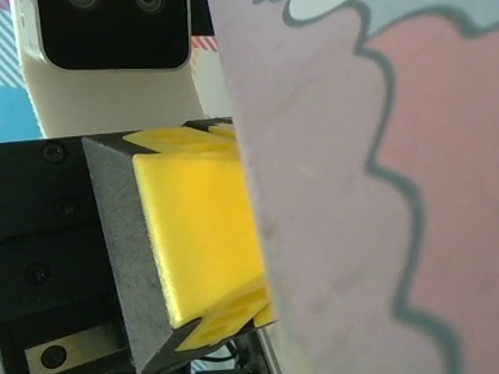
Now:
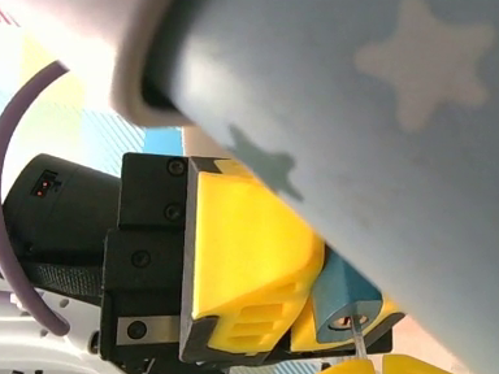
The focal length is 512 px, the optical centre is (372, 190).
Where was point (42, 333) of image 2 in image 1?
out of view
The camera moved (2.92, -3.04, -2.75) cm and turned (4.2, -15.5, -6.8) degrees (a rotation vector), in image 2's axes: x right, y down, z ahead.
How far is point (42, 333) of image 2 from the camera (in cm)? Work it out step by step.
Match in image 1: out of view, so can't triangulate
Depth by eye ≈ 31.4 cm
